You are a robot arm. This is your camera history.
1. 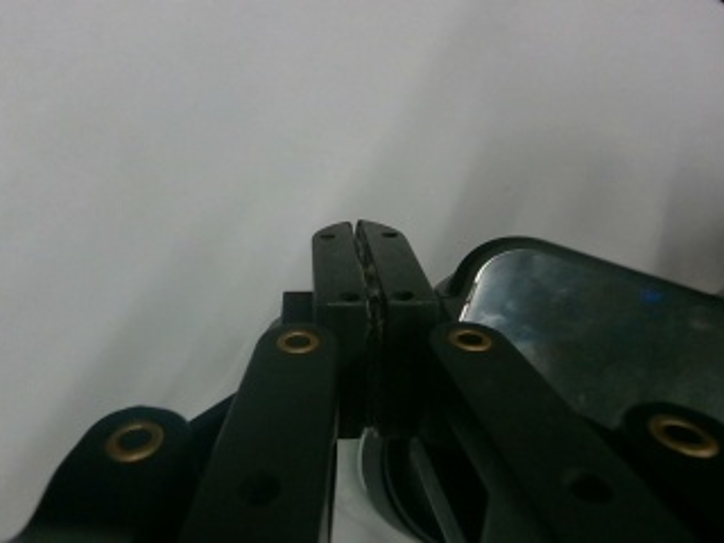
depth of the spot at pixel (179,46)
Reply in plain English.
223 millimeters or so.
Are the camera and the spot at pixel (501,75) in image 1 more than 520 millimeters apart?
no
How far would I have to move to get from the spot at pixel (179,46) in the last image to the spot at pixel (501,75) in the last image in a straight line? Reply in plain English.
Just about 177 millimeters.
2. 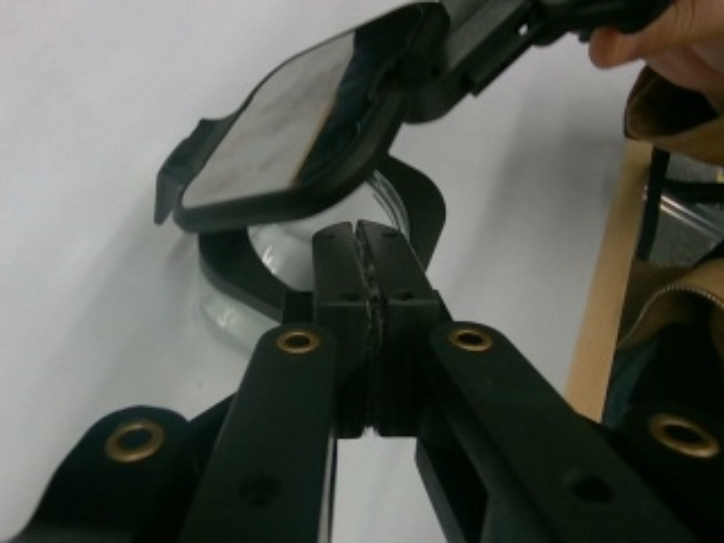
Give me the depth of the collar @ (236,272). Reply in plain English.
I'd estimate 153 millimeters.
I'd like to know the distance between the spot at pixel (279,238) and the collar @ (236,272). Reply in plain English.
Best guess: 95 millimeters.
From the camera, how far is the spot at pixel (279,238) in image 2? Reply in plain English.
Somewhere near 247 millimeters.
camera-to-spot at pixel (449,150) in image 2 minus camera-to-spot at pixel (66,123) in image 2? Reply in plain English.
Close to 67 millimeters.
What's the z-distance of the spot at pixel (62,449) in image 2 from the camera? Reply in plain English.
187 millimeters or so.
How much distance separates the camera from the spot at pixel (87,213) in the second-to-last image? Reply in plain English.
About 183 millimeters from the camera.
